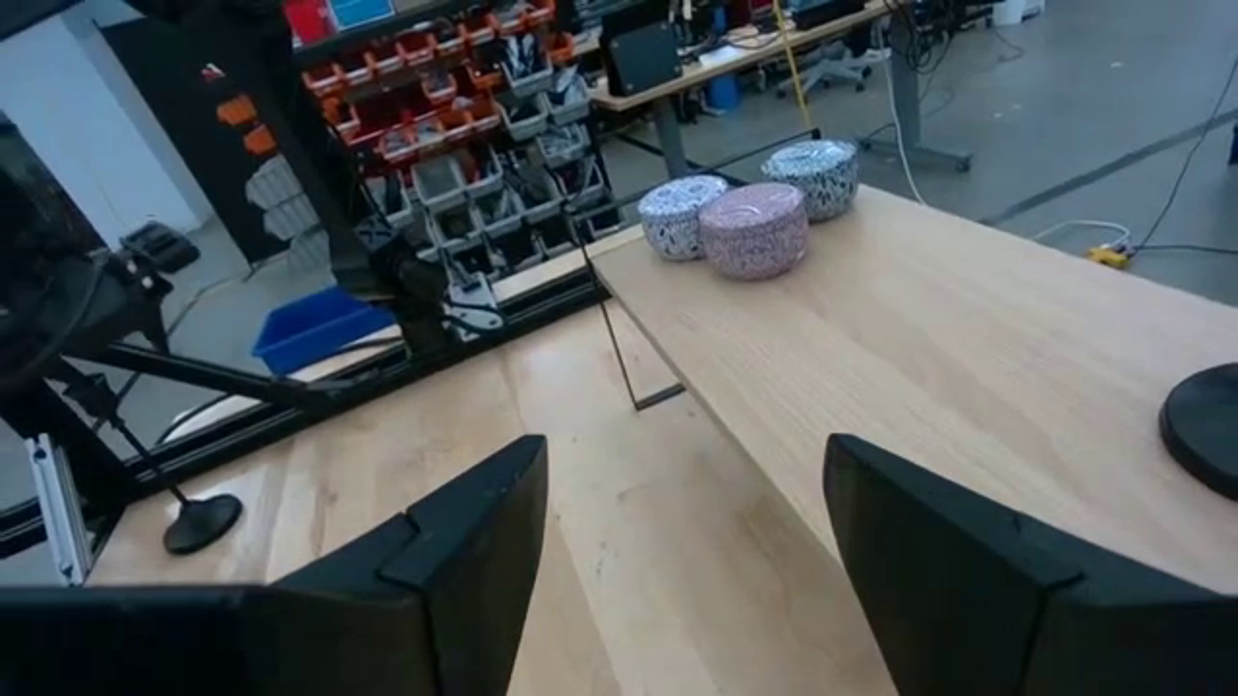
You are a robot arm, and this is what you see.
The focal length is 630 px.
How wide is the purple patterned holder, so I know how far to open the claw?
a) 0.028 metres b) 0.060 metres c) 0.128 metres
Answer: b) 0.060 metres
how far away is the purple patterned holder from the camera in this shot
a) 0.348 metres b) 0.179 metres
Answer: a) 0.348 metres
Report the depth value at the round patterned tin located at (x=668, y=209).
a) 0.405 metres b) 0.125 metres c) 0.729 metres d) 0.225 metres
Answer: a) 0.405 metres
